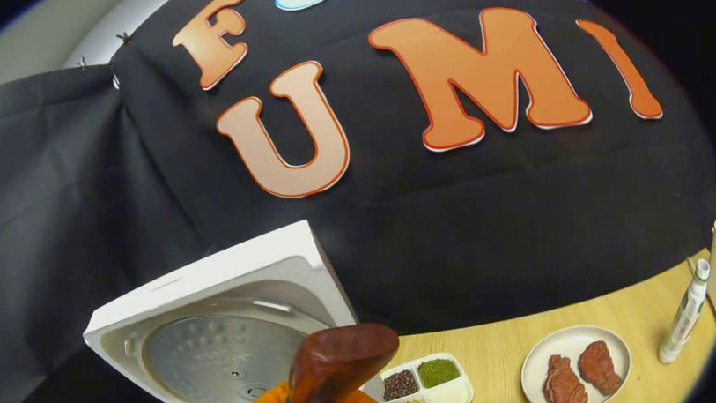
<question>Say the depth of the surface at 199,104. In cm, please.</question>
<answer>The camera is 58.7 cm from the surface at 199,104.</answer>
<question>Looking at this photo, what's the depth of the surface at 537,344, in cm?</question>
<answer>Its depth is about 36.1 cm.</answer>
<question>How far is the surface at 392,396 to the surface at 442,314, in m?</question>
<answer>It's about 0.291 m.</answer>
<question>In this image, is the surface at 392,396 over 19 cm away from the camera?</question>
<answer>Yes</answer>
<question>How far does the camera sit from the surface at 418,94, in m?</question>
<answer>Somewhere near 0.485 m.</answer>
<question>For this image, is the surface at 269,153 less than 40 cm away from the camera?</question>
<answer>No</answer>
